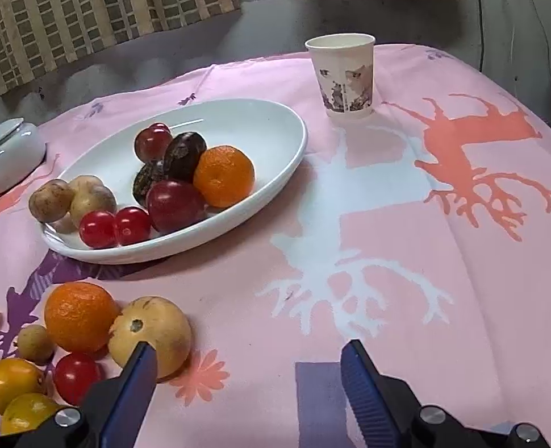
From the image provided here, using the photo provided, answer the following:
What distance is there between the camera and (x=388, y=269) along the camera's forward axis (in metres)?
0.196

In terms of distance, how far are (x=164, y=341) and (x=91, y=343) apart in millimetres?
52

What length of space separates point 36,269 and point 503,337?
34.8 cm

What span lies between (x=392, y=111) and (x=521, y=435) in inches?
13.53

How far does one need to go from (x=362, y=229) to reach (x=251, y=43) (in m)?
0.909

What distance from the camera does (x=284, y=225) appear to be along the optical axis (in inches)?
9.64

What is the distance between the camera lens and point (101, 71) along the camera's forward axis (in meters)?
0.977

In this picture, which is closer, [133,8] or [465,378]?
[465,378]

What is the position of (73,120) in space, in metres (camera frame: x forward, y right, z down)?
(0.555, -0.370, -0.202)

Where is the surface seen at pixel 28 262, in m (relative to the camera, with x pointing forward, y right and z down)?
(0.266, -0.229, 0.031)

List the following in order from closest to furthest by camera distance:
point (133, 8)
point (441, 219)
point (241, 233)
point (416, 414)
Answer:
point (416, 414)
point (441, 219)
point (241, 233)
point (133, 8)

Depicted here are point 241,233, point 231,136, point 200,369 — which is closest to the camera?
point 200,369

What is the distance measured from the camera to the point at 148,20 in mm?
736

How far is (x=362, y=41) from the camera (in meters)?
0.336

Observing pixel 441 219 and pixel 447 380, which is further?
pixel 441 219

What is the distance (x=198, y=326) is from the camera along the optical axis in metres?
0.192

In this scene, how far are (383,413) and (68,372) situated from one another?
16.2 cm

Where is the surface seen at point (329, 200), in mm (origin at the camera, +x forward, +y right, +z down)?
(256, 40, -18)

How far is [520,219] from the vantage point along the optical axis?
19.7cm

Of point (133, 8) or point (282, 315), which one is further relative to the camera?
point (133, 8)

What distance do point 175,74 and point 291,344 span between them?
3.416 ft

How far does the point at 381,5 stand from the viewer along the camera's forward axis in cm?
84.1

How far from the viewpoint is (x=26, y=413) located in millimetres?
122
